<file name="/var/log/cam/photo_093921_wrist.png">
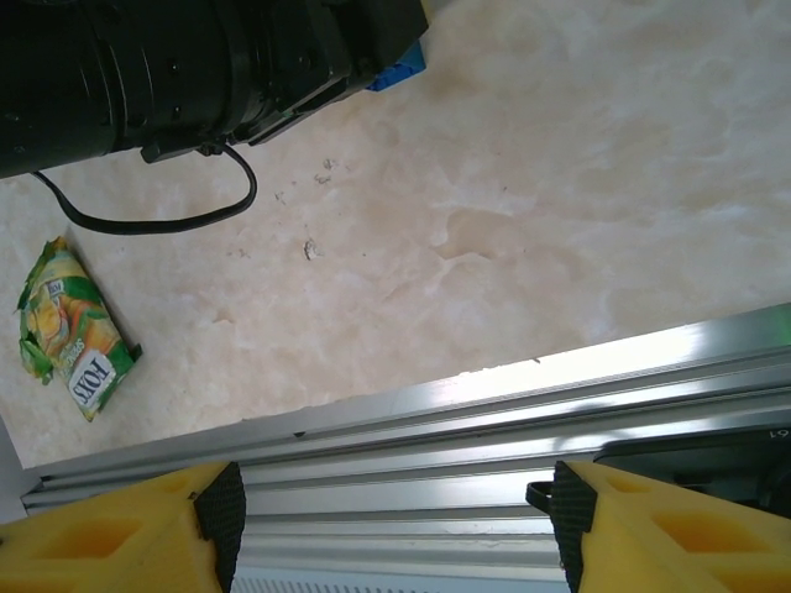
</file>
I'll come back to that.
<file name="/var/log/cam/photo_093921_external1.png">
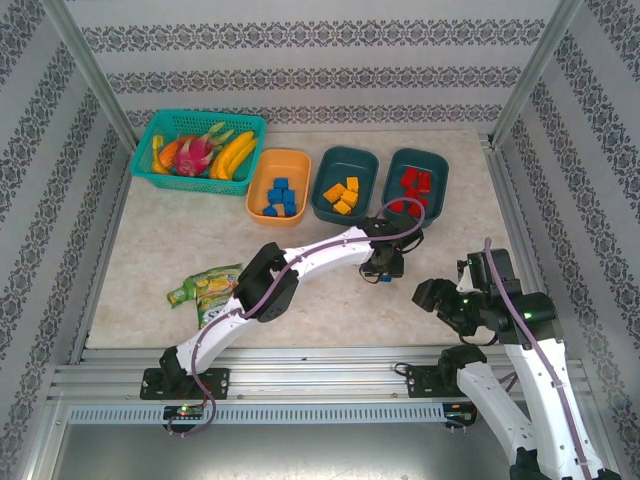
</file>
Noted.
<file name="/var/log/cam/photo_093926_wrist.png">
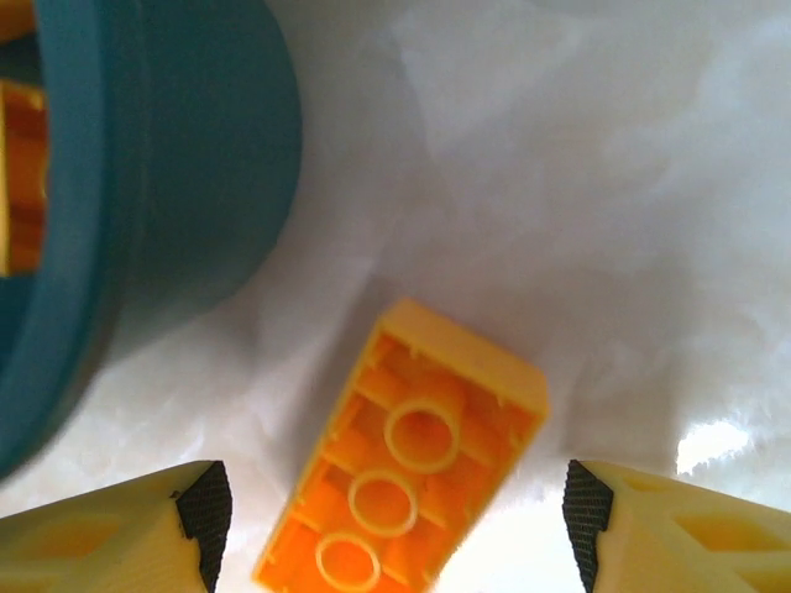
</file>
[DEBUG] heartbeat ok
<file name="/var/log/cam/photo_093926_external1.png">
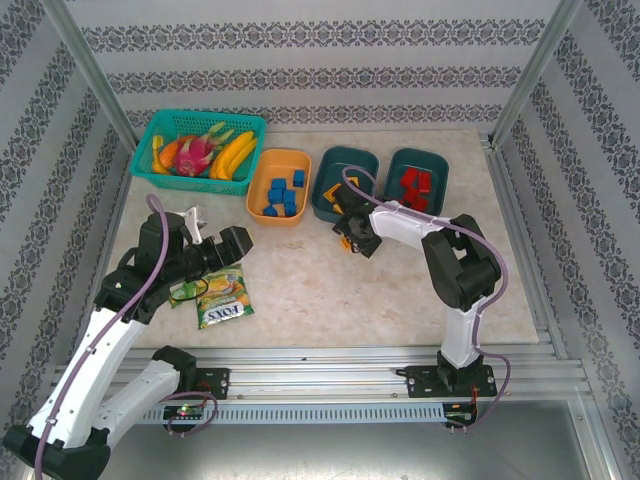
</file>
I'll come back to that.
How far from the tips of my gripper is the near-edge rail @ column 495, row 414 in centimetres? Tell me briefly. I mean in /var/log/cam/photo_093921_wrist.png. roughly 20 cm
